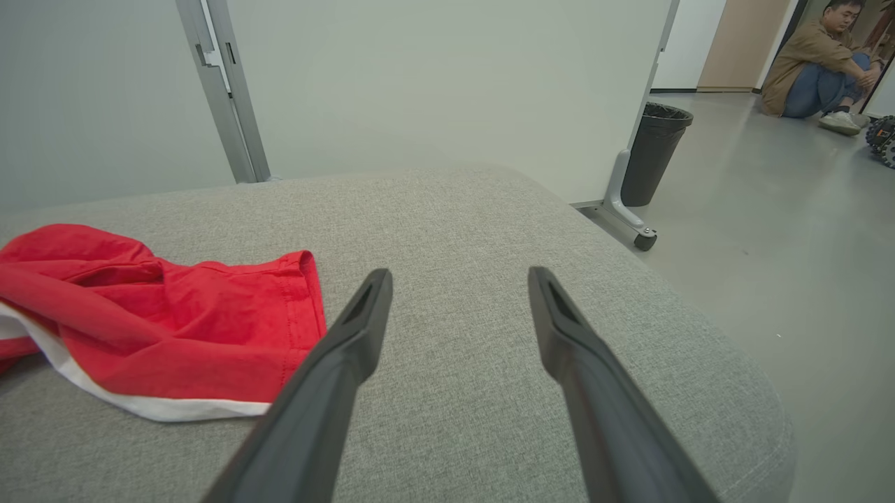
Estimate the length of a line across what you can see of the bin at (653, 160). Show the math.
Actual size ≈ 33.6 cm
Endpoints: (638, 206), (671, 107)
Size in pixels = √((671 - 638)² + (206 - 107)²) = 104 px
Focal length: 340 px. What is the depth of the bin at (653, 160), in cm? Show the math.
Depth = focal length · actual size / size in pixels = 340 · 33.6 / 104 = 109.8 cm
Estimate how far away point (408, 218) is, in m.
0.352
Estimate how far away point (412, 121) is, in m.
0.758
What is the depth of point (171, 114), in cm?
60.9
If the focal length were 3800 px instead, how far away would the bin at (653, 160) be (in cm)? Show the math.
Depth = focal length · actual size / size in pixels = 3800 · 33.6 / 104 = 1227.7 cm
